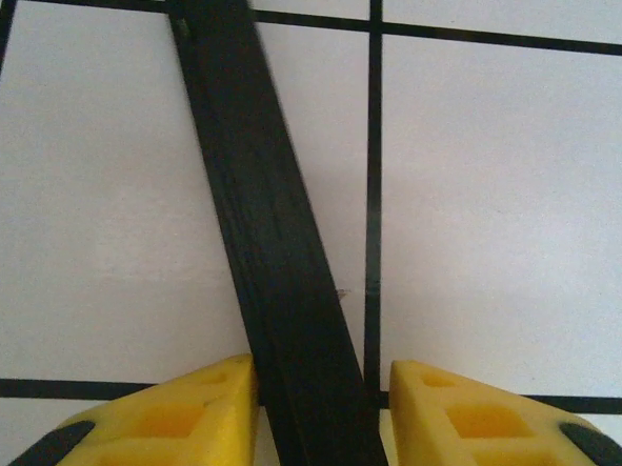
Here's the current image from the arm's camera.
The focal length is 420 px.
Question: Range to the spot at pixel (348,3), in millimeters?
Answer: 117

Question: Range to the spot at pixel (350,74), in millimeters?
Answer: 113

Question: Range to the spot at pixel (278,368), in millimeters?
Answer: 90

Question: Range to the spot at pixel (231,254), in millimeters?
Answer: 99

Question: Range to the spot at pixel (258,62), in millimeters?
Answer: 105

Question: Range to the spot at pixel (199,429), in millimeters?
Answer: 64

